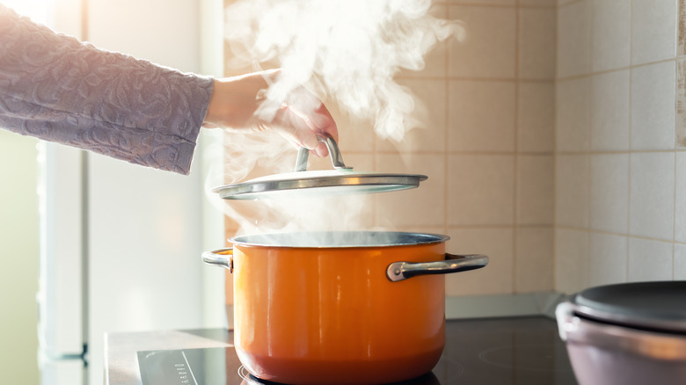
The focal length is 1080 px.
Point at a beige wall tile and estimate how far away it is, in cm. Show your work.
Pixel: (653, 106)
Opposite edges: (651, 148), (655, 64)
Size in pixels = √((655 − 651)² + (148 − 64)²) = 84 px
Physical size ≈ 10.2 cm
Depth = focal length × physical size ÷ size in pixels = 1080 × 10.2 ÷ 84 = 131.1 cm
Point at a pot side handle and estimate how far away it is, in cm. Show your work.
Pixel: (435, 266)
Opposite edges: (386, 273), (487, 259)
Size in pixels = √((487 − 386)² + (273 − 259)²) = 102 px
Physical size ≈ 9.4 cm
Depth = focal length × physical size ÷ size in pixels = 1080 × 9.4 ÷ 102 = 99.5 cm
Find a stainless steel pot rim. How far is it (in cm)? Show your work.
Pixel: (339, 240)
Opposite edges: (229, 240), (449, 238)
Size in pixels = √((449 − 229)² + (240 − 238)²) = 220 px
Physical size ≈ 23.6 cm
Depth = focal length × physical size ÷ size in pixels = 1080 × 23.6 ÷ 220 = 115.9 cm
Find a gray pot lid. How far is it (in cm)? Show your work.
Pixel: (319, 180)
Opposite edges: (214, 189), (425, 175)
Size in pixels = √((425 − 214)² + (189 − 175)²) = 211 px
Physical size ≈ 19.8 cm
Depth = focal length × physical size ÷ size in pixels = 1080 × 19.8 ÷ 211 = 101.3 cm
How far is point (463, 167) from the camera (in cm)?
149.4
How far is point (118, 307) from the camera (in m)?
1.61
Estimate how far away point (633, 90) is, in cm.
134.1
